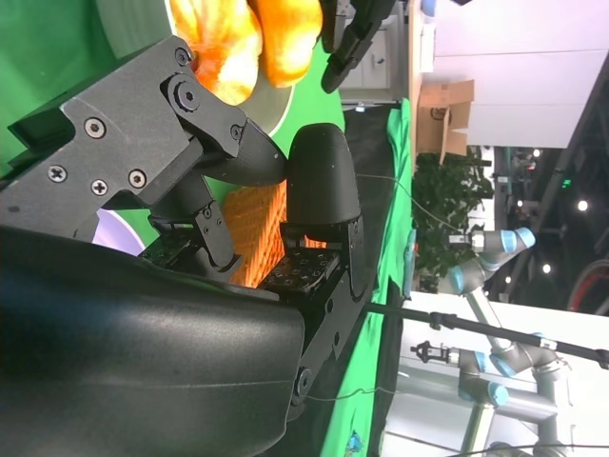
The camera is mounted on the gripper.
Compare the surface at (359, 366) with the surface at (516, 103): which one is closer to the camera? The surface at (359, 366)
how far apart the surface at (404, 383) and the surface at (359, 366) 2.8 ft
Which is nearer to the camera, would you say: the surface at (328, 34) or the surface at (404, 383)? The surface at (328, 34)
